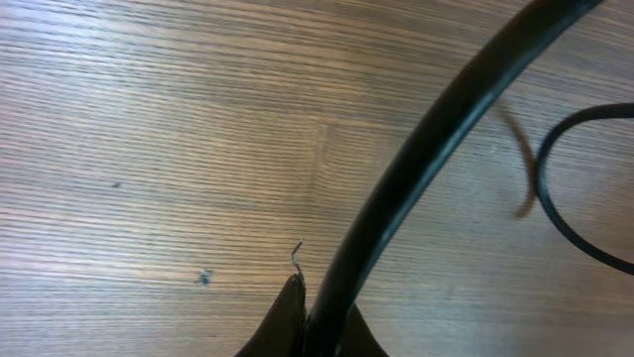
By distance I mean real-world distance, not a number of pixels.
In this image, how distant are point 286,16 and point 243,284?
0.138 metres

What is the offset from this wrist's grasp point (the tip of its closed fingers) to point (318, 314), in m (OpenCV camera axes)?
(0.001, -0.006, -0.029)

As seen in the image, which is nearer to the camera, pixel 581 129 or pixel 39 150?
pixel 39 150

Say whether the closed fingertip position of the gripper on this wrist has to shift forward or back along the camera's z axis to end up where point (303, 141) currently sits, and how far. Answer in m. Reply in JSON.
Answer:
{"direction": "forward", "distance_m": 0.063}

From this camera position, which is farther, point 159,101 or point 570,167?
point 570,167

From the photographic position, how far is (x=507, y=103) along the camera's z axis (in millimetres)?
169

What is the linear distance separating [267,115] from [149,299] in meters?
0.119

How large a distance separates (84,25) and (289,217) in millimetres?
122

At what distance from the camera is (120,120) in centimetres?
14.2

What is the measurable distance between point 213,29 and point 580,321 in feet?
1.023

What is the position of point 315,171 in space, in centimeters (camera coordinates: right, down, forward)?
(-0.1, -0.4, 16.4)

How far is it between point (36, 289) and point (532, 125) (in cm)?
27.5

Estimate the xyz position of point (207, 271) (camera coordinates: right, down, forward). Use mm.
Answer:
(-60, 50, 173)

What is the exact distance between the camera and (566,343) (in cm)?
24.4

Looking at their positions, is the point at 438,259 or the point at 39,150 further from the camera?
the point at 438,259

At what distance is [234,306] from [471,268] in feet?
0.483

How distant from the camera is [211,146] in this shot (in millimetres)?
152

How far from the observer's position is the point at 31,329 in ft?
0.551

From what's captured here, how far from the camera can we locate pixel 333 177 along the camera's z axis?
0.167 metres

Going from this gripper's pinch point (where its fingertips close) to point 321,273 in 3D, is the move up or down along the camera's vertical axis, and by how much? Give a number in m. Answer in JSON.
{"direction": "down", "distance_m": 0.020}

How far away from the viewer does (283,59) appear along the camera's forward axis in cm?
14.4

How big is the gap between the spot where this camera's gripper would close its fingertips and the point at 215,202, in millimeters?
86

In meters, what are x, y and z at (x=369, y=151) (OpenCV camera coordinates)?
(0.026, -0.014, 0.165)

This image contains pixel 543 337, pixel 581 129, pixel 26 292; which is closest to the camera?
pixel 26 292

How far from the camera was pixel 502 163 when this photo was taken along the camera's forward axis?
18.0 cm

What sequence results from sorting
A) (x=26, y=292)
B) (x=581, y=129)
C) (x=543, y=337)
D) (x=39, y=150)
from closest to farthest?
(x=39, y=150), (x=26, y=292), (x=581, y=129), (x=543, y=337)

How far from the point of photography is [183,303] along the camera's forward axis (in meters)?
0.178
